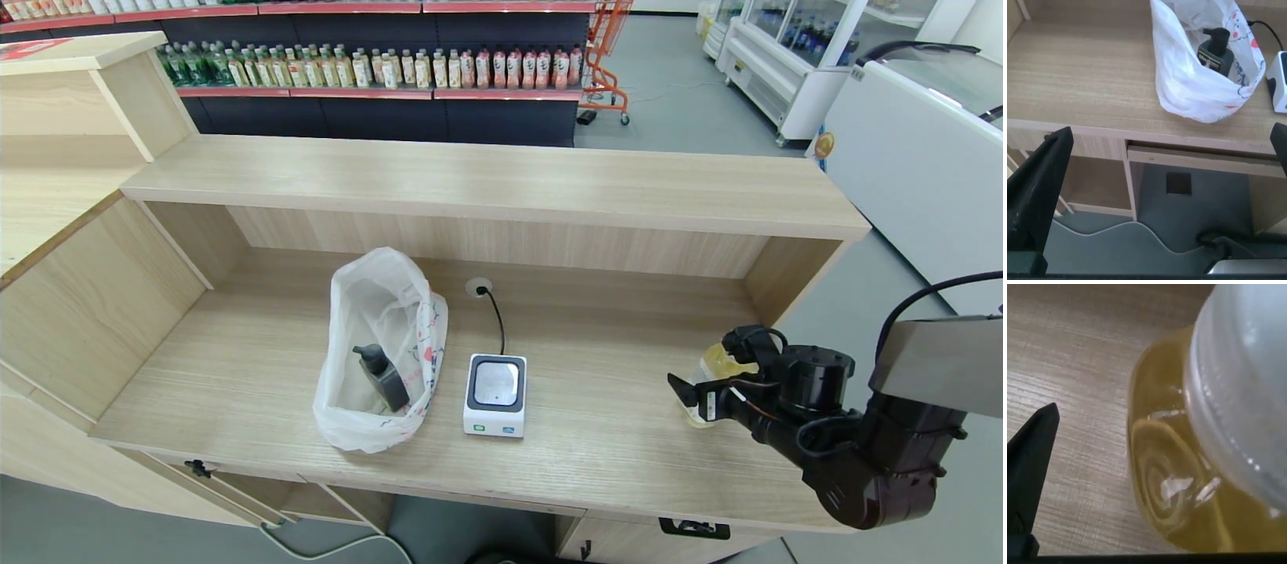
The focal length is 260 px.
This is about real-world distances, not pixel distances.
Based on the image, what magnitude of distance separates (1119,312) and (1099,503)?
168mm

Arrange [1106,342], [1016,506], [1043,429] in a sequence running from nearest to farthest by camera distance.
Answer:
[1016,506] → [1043,429] → [1106,342]

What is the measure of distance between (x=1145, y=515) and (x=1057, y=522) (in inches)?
2.50

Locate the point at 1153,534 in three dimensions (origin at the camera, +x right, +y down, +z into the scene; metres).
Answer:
(0.005, 0.080, 0.183)

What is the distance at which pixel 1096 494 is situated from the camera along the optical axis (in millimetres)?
189

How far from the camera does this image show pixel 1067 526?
0.182m

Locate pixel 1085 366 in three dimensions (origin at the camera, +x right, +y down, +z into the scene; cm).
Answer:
(-5.3, -4.9, 21.6)

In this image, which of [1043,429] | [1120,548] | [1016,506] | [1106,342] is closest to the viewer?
[1016,506]

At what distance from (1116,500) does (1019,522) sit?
0.370 feet

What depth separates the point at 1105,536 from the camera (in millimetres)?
182

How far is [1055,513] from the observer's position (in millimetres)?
184

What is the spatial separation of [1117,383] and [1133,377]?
1.4cm

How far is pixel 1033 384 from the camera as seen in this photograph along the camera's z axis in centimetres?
21.0

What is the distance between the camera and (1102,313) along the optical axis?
23.1cm

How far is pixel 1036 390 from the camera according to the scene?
0.684ft

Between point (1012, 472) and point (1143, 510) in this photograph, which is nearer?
point (1012, 472)

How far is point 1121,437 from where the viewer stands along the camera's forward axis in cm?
20.1

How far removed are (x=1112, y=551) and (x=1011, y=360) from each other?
17.6cm

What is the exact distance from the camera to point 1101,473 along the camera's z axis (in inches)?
7.61

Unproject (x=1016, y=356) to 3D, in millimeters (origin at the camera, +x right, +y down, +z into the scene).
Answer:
(-113, -58, 216)

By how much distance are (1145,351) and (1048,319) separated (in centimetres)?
9.4

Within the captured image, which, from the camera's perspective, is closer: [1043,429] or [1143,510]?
[1043,429]

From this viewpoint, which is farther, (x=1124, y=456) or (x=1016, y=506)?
(x=1124, y=456)
